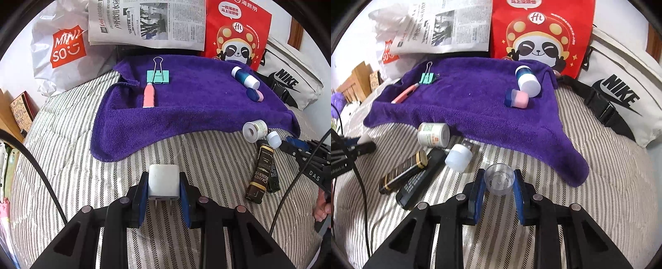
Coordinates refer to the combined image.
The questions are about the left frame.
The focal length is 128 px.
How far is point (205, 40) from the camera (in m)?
0.23
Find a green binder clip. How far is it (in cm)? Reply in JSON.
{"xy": [158, 76], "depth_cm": 21.7}
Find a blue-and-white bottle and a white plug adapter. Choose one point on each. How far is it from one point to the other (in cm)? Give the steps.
Blue-and-white bottle: pixel (245, 77), depth ≈ 22.8 cm
White plug adapter: pixel (163, 182), depth ≈ 10.2 cm
Difference across the image ≈ 27.3 cm
Depth difference = 22.8 - 10.2 = 12.6 cm
Distance = √(difference across the image² + depth difference²) = √(27.3² + 12.6²) = 30.1 cm
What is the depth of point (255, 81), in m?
0.21
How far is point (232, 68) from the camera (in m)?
0.27
